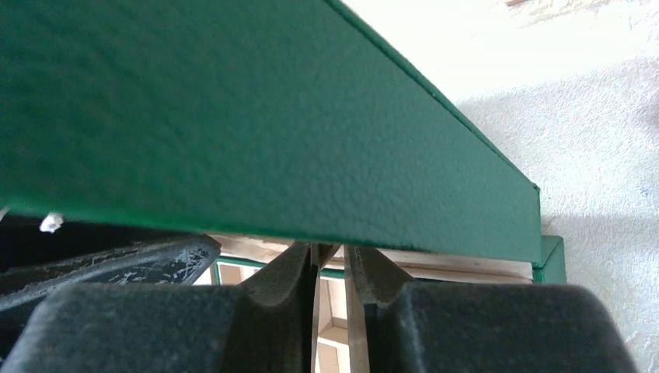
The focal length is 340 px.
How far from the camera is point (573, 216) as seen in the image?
165mm

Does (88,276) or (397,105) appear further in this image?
(88,276)

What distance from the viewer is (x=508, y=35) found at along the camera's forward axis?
17.7 centimetres

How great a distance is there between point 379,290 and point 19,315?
13.7 cm

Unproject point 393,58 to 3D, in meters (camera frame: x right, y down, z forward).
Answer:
(0.013, -0.030, 0.075)

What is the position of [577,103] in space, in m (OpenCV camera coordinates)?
(0.116, -0.043, 0.161)

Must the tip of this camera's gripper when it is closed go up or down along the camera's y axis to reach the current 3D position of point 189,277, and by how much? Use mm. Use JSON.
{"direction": "down", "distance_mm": 22}

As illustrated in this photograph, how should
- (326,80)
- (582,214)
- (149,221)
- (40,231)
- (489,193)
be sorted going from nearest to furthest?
(149,221) → (326,80) → (489,193) → (40,231) → (582,214)

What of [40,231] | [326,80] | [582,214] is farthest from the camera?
[582,214]

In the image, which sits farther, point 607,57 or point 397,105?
point 607,57

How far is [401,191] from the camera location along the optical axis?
76mm

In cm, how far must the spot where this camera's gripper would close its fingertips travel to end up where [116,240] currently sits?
10.1

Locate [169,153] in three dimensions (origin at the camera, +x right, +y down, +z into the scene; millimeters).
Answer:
(-21, -5, 42)

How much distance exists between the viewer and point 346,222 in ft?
0.211

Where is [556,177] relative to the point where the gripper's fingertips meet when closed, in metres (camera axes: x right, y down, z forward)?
(0.113, -0.022, 0.019)

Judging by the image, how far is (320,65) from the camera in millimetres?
60

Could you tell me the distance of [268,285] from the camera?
77 mm

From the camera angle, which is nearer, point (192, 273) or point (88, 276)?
point (88, 276)

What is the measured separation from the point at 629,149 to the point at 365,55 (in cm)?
15.1

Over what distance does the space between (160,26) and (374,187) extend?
0.151ft

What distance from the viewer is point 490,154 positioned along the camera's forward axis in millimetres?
114

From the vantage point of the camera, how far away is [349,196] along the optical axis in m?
0.065

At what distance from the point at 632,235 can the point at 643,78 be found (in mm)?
69

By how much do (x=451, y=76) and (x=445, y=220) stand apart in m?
0.136

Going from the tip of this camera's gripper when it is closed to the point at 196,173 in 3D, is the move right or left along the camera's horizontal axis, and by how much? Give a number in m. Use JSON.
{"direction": "left", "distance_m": 0.017}

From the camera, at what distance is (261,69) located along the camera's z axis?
5.2cm

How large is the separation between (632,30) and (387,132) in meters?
0.151
